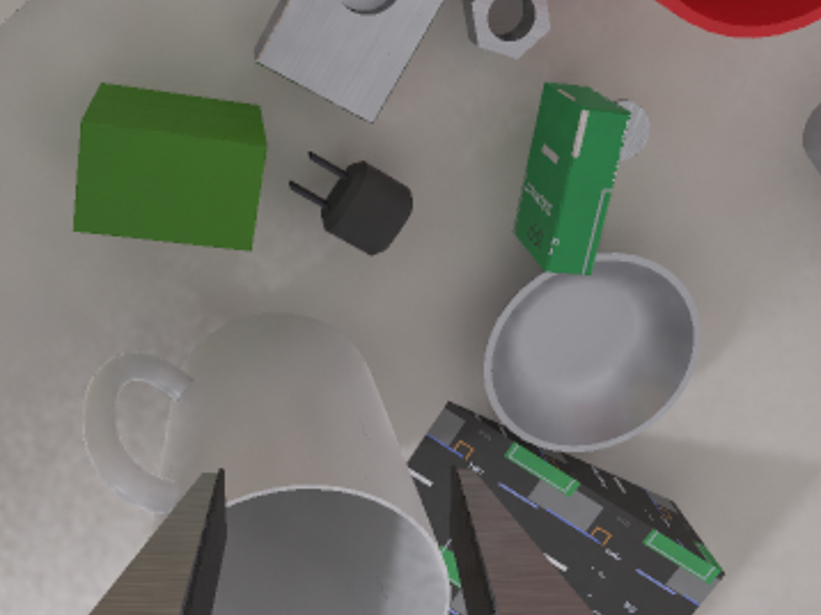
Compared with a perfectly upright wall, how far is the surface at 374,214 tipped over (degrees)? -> 88
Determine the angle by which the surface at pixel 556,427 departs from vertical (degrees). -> 32
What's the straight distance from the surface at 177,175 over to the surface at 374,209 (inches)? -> 3.0
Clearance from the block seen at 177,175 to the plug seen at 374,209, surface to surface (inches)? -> 0.5
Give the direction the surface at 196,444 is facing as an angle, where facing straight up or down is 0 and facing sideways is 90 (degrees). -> 87
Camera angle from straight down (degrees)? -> 29
